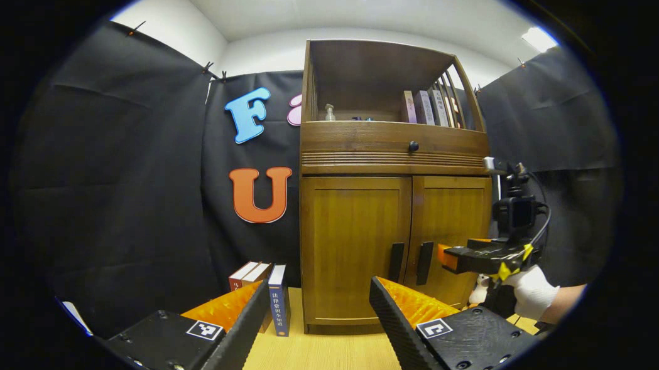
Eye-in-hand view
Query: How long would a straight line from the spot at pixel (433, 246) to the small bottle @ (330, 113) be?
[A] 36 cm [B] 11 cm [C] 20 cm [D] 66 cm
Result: D
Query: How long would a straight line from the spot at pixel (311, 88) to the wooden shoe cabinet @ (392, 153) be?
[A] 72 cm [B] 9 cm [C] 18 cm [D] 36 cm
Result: D
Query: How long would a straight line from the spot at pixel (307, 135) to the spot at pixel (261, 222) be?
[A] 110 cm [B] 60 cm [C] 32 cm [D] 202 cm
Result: B
